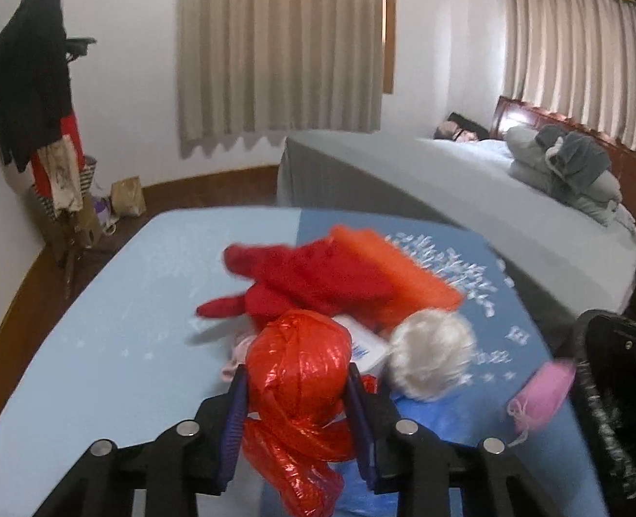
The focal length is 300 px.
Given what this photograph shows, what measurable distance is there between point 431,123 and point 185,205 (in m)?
2.369

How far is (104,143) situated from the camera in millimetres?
1498

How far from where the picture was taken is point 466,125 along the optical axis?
2.455 metres

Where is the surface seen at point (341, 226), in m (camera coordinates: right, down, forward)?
(0.022, -0.030, 0.282)

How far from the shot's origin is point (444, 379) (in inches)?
6.15

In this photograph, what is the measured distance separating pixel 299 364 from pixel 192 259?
0.309m

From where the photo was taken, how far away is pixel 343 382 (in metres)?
0.104

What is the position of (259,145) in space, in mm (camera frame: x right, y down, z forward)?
(-406, -834, 2034)

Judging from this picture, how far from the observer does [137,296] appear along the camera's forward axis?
0.296 m

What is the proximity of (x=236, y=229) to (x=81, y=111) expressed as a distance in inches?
74.19

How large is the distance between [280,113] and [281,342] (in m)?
2.113

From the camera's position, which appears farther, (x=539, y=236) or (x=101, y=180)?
(x=101, y=180)

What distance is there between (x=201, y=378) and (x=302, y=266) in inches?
4.89

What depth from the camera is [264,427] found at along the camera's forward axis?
0.327 feet

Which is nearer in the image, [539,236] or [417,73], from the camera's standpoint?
[539,236]

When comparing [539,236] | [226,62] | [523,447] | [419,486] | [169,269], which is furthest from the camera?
[226,62]

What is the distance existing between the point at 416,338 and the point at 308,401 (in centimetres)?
10.0

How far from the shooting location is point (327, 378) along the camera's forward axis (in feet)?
0.333

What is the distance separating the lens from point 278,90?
1.820 meters

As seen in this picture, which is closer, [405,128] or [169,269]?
[169,269]

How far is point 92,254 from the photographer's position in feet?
4.204

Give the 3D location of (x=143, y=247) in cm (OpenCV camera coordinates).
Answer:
(-25.9, -2.3, 39.1)

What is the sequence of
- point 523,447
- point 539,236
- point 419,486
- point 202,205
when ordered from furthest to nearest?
1. point 202,205
2. point 539,236
3. point 523,447
4. point 419,486
